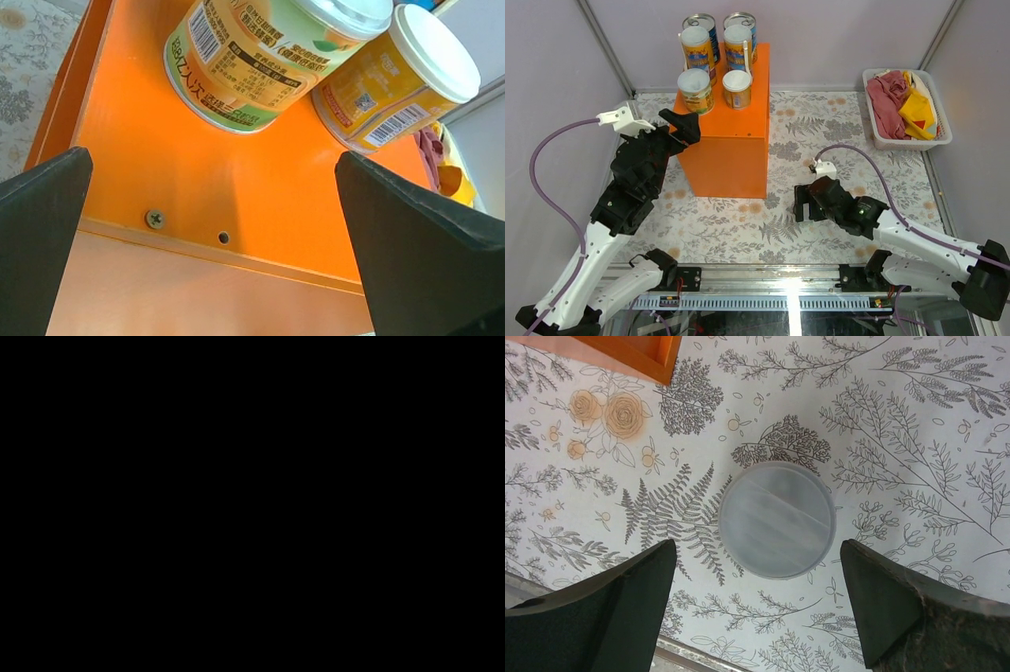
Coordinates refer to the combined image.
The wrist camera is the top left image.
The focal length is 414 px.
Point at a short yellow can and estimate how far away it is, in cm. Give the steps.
Pixel: (397, 86)
Endpoints: (342, 144), (452, 34)
Apparent size = √((452 - 342)² + (144 - 34)²) = 156 px
Actual size ≈ 9.1 cm
Distance from the camera = focal length × actual size / apparent size = 414 × 9.1 / 156 = 24.1 cm
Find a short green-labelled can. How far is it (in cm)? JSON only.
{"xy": [286, 17], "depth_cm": 15.7}
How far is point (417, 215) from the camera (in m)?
0.09
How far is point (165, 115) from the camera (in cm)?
19.3
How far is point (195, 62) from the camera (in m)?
0.19
